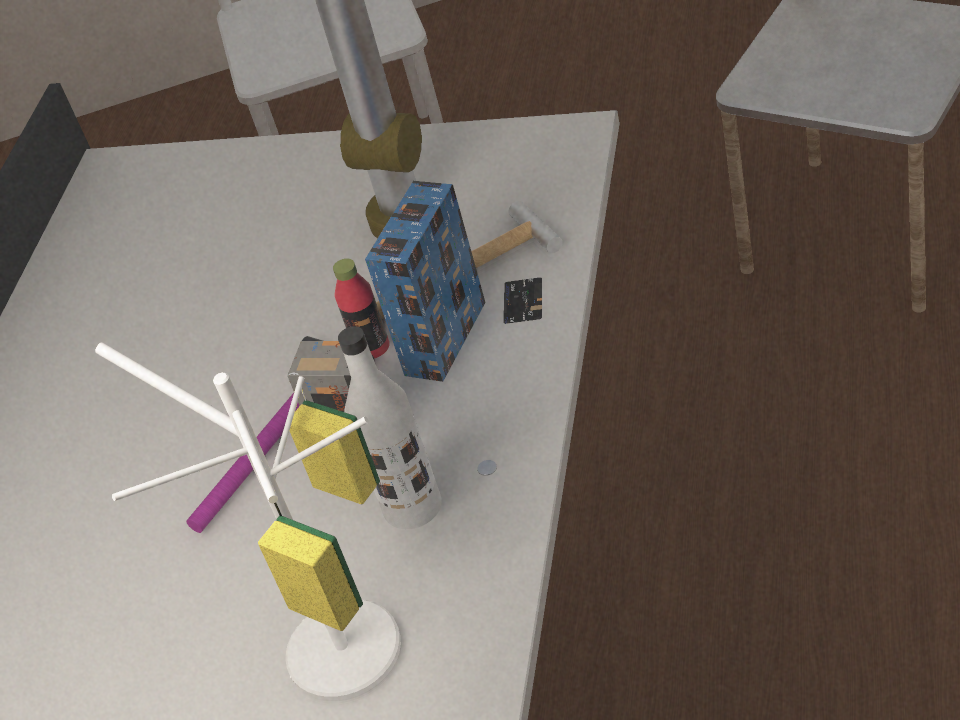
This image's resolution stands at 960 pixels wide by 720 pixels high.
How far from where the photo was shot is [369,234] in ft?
7.960

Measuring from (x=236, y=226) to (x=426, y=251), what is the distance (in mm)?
544

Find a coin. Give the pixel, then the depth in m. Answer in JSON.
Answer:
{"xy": [487, 467], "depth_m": 2.037}

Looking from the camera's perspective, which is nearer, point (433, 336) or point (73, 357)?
point (433, 336)

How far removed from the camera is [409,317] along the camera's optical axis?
2094mm

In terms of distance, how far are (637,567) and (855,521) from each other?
1.333ft

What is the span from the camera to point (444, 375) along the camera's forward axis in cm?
216.8

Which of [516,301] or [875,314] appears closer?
[516,301]

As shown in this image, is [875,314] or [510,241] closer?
[510,241]

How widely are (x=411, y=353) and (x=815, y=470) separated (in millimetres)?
1170

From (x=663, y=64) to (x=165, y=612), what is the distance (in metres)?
2.492

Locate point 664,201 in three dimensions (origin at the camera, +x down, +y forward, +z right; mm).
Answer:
(-364, 3686, 424)

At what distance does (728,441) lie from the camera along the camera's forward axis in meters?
3.133

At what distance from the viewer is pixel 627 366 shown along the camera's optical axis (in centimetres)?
333.5

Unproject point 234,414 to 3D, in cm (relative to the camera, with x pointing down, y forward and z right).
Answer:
(5.4, 158.2, -24.2)

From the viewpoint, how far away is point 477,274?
2.224 meters

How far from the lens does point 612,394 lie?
10.783 ft

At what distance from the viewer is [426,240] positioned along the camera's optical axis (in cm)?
206.4
